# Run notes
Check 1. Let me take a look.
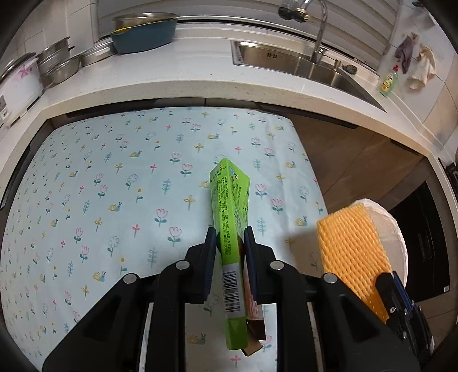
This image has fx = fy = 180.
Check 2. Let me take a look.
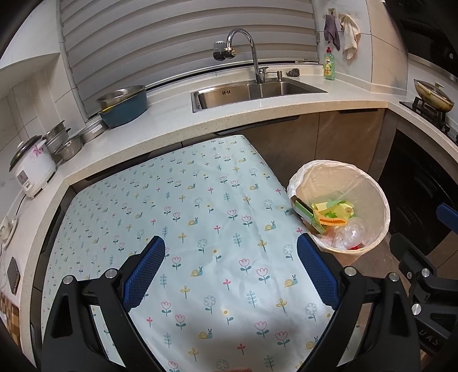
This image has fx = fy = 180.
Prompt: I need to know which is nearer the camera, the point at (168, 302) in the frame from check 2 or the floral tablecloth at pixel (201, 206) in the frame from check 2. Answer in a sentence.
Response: When the point at (168, 302) in the frame from check 2 and the floral tablecloth at pixel (201, 206) in the frame from check 2 are compared by distance to the camera, the closer is the point at (168, 302) in the frame from check 2.

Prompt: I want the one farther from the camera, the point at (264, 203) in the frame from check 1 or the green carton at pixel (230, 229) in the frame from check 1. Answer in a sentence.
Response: Between the point at (264, 203) in the frame from check 1 and the green carton at pixel (230, 229) in the frame from check 1, the greater distance from the camera belongs to the point at (264, 203) in the frame from check 1.

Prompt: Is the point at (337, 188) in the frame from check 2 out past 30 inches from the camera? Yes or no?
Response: No

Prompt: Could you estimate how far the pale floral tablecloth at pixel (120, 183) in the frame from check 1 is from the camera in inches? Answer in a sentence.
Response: The range from the camera to the pale floral tablecloth at pixel (120, 183) in the frame from check 1 is 8.9 inches.

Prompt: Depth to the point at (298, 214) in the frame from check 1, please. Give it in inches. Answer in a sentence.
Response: The point at (298, 214) in the frame from check 1 lies at roughly 8.9 inches from the camera.

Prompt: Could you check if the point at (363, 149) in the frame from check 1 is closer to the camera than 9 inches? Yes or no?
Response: No

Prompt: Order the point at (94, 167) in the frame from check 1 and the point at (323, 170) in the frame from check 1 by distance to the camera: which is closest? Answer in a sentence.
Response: Between the point at (94, 167) in the frame from check 1 and the point at (323, 170) in the frame from check 1, the one that comes first in depth is the point at (94, 167) in the frame from check 1.

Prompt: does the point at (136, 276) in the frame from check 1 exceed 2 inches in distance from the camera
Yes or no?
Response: Yes

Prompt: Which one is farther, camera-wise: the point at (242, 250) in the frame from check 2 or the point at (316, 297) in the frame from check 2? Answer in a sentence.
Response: Of the point at (242, 250) in the frame from check 2 and the point at (316, 297) in the frame from check 2, the one with the larger depth is the point at (242, 250) in the frame from check 2.

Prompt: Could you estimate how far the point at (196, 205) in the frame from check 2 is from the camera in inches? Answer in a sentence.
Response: The point at (196, 205) in the frame from check 2 sits 13.6 inches from the camera.

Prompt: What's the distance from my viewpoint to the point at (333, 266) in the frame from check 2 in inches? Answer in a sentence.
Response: The point at (333, 266) in the frame from check 2 has a depth from the camera of 2.8 inches.

